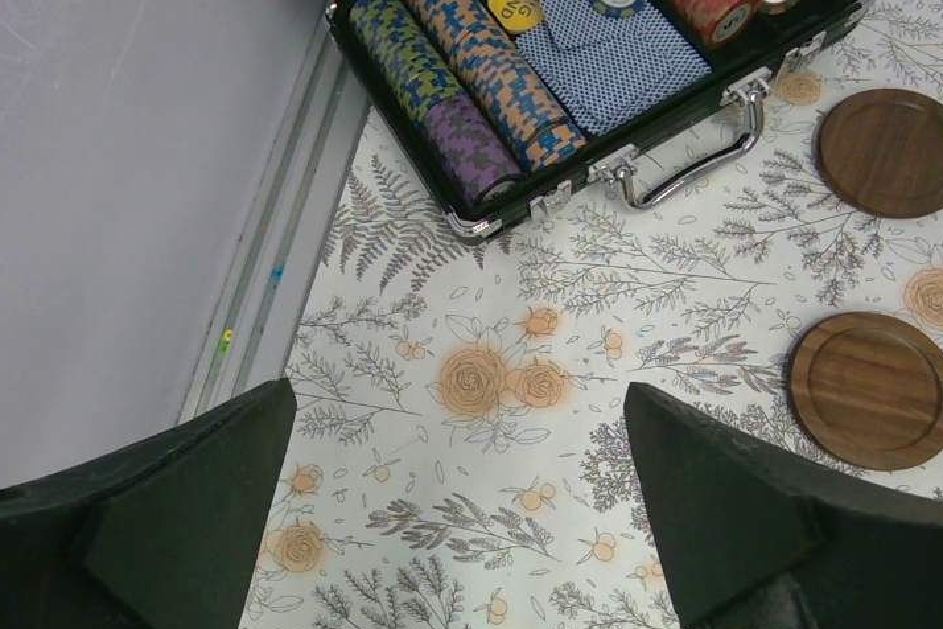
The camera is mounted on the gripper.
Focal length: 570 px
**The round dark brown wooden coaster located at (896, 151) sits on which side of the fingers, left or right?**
right

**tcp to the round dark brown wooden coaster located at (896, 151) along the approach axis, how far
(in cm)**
22.6

